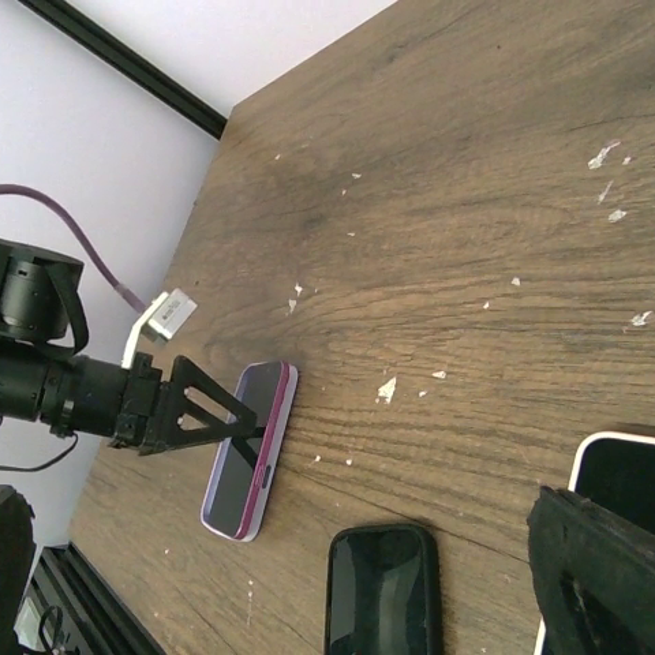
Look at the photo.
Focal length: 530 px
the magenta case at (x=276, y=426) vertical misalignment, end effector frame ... down by 0.191 m
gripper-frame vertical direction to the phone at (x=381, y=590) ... down
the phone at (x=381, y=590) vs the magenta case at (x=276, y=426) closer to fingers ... phone
